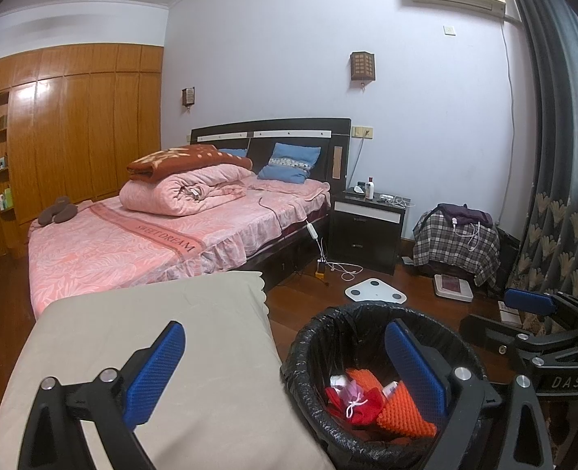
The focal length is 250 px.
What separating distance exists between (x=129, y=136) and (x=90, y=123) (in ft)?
2.050

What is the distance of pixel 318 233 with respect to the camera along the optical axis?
168.1 cm

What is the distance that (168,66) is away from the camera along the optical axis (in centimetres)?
266.4

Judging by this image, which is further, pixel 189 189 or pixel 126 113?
pixel 126 113

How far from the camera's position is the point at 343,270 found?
1.638 metres

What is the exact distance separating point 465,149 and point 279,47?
5.926 feet

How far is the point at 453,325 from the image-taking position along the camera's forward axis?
1054mm

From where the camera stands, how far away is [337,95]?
175.4 cm

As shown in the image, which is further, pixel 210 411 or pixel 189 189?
pixel 189 189

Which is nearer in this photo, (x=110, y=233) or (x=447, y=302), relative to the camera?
(x=110, y=233)

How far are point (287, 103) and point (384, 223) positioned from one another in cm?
134.9

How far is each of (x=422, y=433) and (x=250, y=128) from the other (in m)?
2.457

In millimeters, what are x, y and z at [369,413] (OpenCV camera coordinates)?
(129, 278, 304)

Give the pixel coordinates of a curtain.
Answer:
(561, 176)

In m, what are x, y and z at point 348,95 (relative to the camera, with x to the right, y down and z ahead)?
(0.469, -1.107, 1.712)

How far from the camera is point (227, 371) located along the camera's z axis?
1.093 ft

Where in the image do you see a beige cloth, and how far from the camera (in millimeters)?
(142, 339), 370 millimeters

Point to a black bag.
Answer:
(312, 363)

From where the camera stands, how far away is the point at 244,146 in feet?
7.565

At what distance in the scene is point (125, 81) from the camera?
232.8 centimetres
